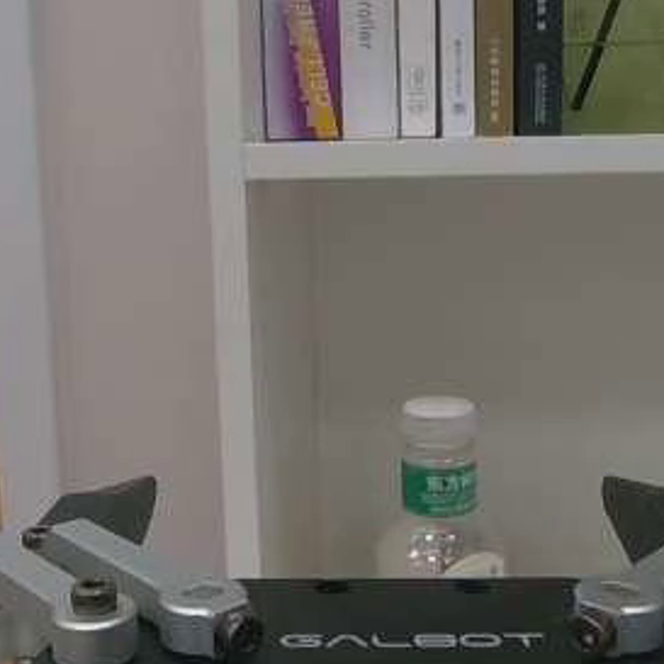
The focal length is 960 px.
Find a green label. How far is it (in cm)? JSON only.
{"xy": [434, 492], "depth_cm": 50.2}
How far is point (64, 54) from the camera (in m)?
0.72
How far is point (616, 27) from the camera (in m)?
0.55
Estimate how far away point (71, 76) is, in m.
0.73
